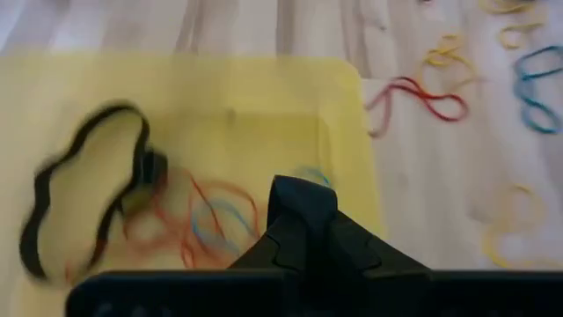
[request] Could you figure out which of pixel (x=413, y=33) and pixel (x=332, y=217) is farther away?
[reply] Pixel (x=413, y=33)
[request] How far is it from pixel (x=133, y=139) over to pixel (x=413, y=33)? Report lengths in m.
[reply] ~0.318 m
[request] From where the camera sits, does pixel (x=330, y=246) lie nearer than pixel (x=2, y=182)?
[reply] Yes
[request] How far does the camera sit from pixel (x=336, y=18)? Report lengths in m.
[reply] ~0.325 m
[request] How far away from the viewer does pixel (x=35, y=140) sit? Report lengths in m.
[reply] ~0.241 m
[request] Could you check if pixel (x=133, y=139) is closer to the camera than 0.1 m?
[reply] No
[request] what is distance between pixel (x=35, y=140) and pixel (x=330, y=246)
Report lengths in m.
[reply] ~0.281 m
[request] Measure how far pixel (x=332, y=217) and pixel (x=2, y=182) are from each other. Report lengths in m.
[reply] ~0.277 m
